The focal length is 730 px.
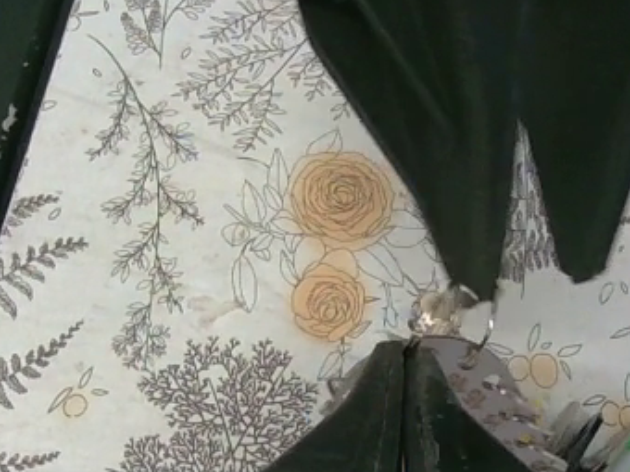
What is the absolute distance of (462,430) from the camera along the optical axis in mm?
96

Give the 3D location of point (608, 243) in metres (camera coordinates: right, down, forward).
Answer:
(0.065, 0.002, 0.154)

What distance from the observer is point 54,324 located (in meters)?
0.252

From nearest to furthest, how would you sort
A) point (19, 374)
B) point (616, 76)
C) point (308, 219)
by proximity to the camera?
point (616, 76)
point (19, 374)
point (308, 219)

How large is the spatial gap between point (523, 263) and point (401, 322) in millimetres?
54

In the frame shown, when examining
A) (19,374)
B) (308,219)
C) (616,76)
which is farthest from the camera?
(308,219)

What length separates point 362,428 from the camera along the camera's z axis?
0.321ft

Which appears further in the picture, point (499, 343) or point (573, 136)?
point (499, 343)

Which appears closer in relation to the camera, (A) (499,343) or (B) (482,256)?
(B) (482,256)

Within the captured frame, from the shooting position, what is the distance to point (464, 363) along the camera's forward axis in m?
0.152

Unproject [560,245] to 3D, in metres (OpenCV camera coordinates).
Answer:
(0.057, 0.002, 0.164)

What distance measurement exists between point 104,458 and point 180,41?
6.19 inches

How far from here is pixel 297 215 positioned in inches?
10.66

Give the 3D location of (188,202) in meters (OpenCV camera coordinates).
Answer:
(-0.045, -0.012, 0.270)

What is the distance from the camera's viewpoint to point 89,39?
0.291 meters

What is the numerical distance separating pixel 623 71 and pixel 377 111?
5.4cm

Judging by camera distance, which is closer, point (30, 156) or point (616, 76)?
point (616, 76)

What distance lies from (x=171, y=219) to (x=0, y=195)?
5.8 cm

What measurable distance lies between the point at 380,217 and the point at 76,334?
113 millimetres

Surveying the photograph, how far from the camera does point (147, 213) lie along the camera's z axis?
0.268 meters

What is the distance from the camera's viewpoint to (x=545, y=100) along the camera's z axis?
0.161 m

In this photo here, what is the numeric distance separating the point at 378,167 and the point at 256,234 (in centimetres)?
5.4

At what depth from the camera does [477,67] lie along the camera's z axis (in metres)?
0.125
